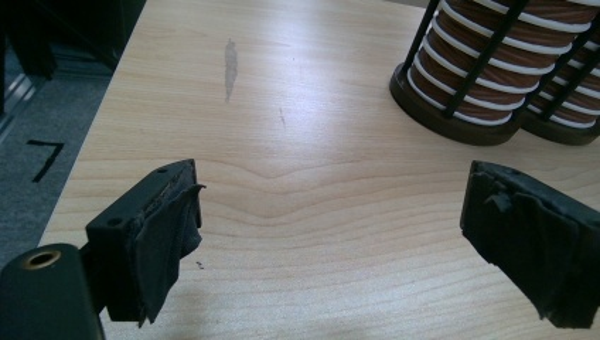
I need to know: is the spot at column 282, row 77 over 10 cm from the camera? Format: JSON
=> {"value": true}
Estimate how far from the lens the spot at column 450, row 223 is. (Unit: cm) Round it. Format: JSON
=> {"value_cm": 17}
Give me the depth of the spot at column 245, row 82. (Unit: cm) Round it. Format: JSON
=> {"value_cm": 22}
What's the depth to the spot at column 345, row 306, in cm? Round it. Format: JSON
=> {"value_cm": 12}
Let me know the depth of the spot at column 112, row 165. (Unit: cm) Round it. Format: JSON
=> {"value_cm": 15}
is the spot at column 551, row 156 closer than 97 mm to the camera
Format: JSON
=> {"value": false}
